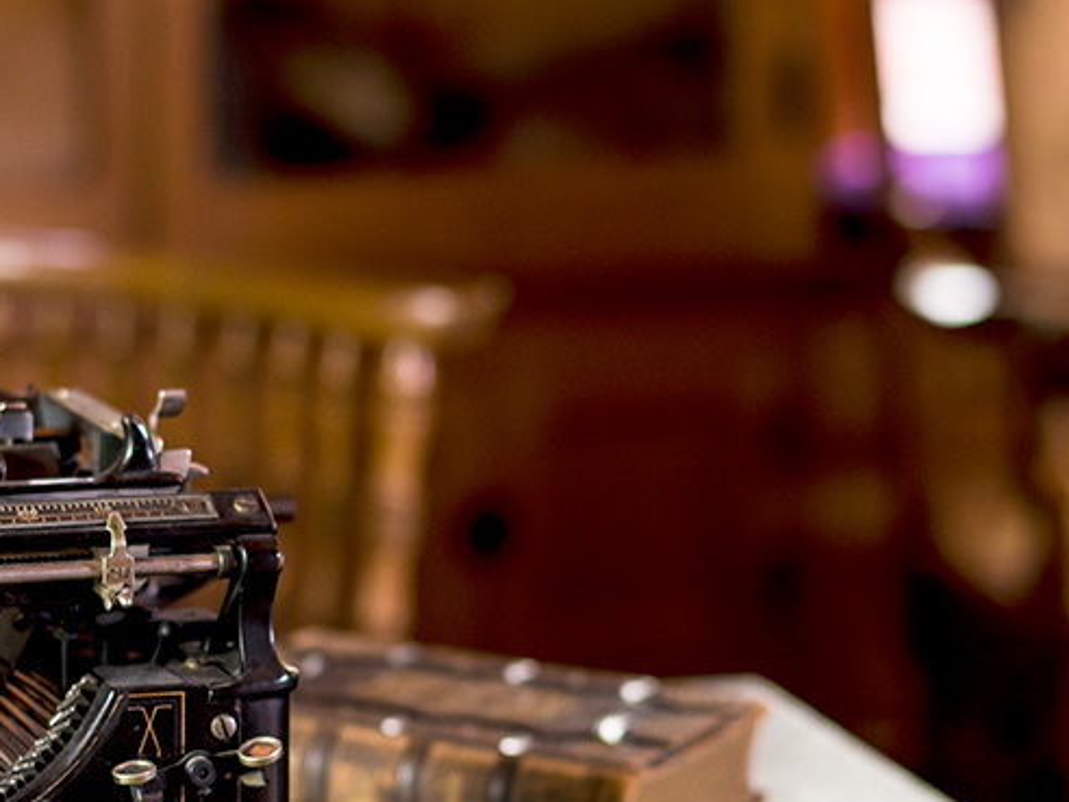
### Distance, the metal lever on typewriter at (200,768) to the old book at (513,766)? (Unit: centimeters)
It comes to 23.9 centimeters.

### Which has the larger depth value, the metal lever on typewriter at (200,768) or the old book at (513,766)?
Looks like the old book.

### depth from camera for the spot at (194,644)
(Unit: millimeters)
The camera is 1338 millimeters from the spot at (194,644).

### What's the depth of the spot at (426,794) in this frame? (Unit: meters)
Roughly 1.546 meters.

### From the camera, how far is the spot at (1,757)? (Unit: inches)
Around 52.9 inches.

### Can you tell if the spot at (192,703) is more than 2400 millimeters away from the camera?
no

